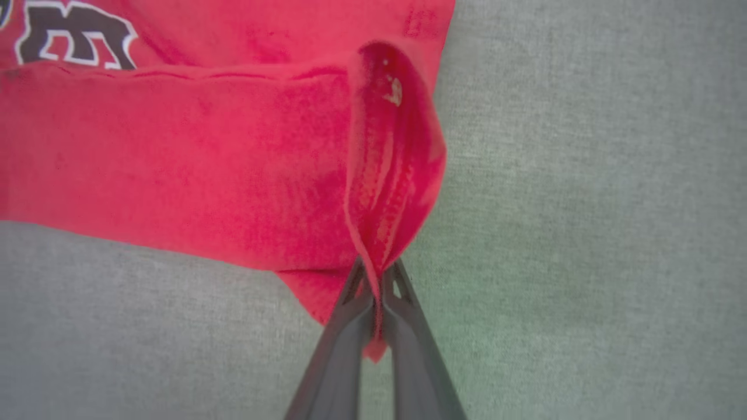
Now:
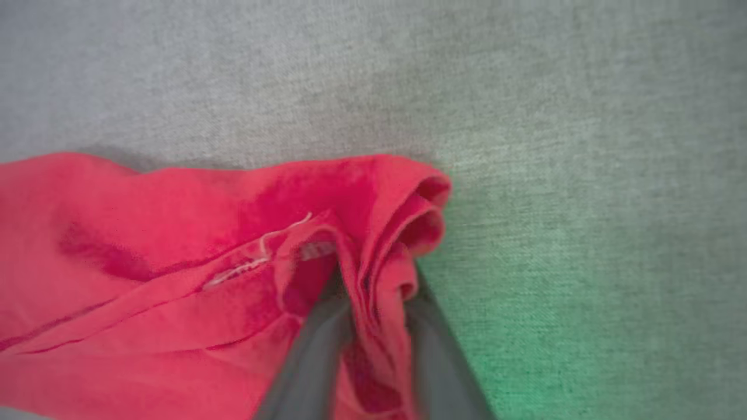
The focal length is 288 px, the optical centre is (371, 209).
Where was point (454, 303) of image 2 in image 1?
[431, 208]
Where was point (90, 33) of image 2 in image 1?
out of view
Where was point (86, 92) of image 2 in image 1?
out of view
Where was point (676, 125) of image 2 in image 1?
[595, 119]
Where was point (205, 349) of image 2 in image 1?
[220, 217]
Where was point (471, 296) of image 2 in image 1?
[444, 206]
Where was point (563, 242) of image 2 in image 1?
[511, 179]
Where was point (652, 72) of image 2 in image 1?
[588, 82]
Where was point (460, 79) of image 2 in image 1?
[469, 52]
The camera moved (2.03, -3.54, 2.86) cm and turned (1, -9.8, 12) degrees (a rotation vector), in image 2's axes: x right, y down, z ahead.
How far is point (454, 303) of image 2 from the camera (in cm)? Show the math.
Match in image 1: (431, 208)
Lens distortion: small
With the camera's turn undone = (431, 208) rotated by (-1, 9.8, -12) degrees = (483, 195)
Disparity in y = 195 - 303 = -108 px
Pixels from centre = 195 - 209 = -14 px
Depth = (focal length * move down - pixels from centre * move ahead) / disparity = (288 * (-3.54) - (-14) * 2.86) / (-108) = (-1019.52 - (-40.04)) / (-108) = -979.48 / (-108) = 9.1 cm
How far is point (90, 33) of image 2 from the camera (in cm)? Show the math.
Match in image 1: out of view, so can't triangulate
Depth ~ 12.8 cm
